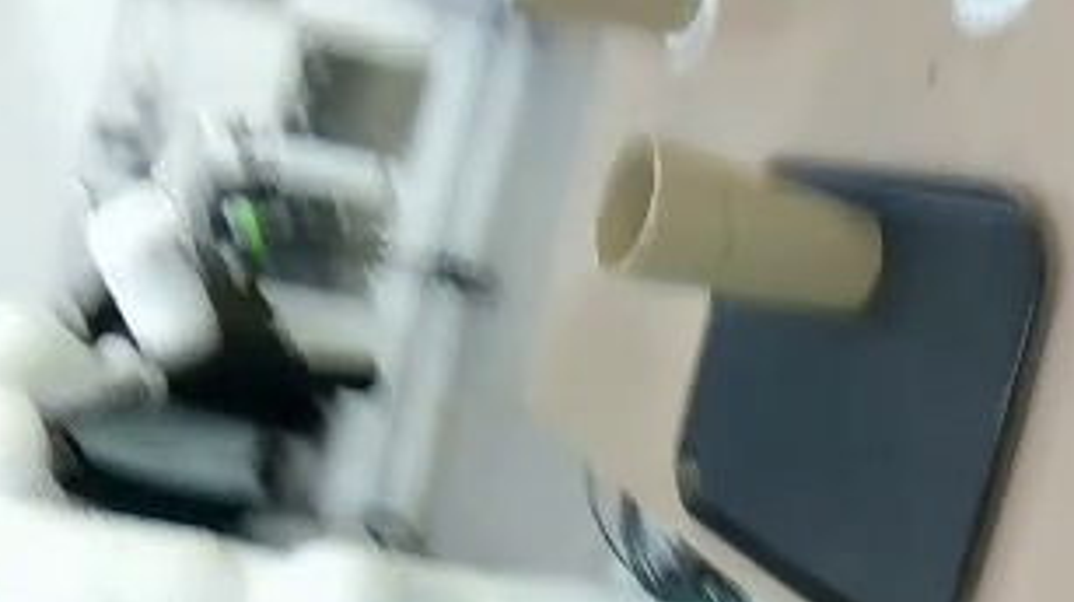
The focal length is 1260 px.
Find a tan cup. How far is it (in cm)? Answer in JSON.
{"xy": [687, 215], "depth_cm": 67.7}
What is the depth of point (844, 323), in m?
0.774
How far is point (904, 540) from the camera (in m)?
0.686
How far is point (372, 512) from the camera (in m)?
4.659
